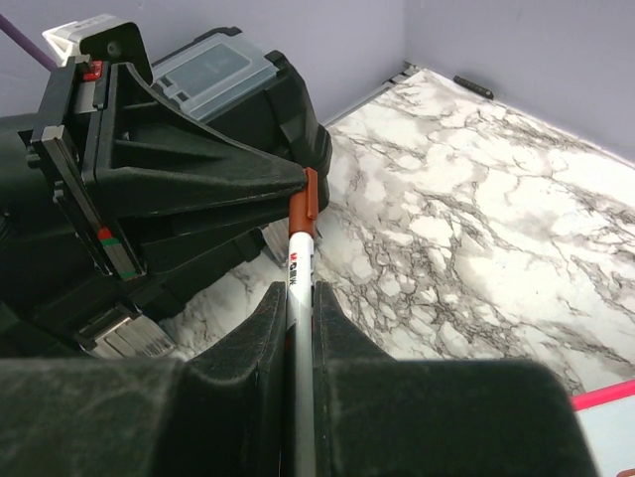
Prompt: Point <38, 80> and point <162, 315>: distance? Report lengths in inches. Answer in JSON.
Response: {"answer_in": 11.7}

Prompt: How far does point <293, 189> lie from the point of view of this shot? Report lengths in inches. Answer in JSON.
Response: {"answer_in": 6.7}

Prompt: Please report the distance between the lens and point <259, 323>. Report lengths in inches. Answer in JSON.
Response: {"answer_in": 3.9}

